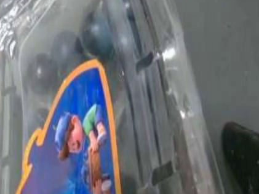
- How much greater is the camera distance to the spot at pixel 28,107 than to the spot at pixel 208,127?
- Depth difference is 5.9 cm.
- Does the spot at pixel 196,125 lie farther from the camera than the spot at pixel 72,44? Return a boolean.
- False
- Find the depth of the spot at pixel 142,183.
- I'd estimate 13.4 cm.
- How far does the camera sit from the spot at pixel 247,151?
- The depth is 11.3 cm.
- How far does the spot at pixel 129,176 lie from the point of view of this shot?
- 13.8 cm, roughly.
